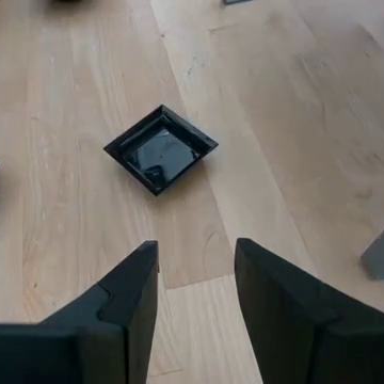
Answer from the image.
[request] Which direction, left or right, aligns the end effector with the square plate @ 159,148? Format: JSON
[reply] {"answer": "left"}
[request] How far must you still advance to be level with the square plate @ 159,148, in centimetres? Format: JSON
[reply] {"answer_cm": 17.2}
